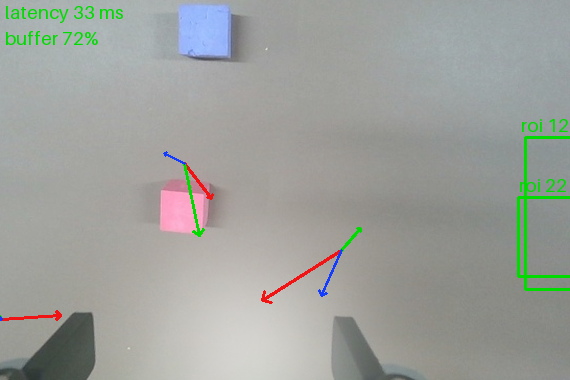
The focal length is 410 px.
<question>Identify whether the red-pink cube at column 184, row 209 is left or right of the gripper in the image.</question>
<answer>left</answer>
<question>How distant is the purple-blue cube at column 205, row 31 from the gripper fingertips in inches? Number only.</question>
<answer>16</answer>
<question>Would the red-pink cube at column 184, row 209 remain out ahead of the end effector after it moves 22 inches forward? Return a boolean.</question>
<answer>false</answer>
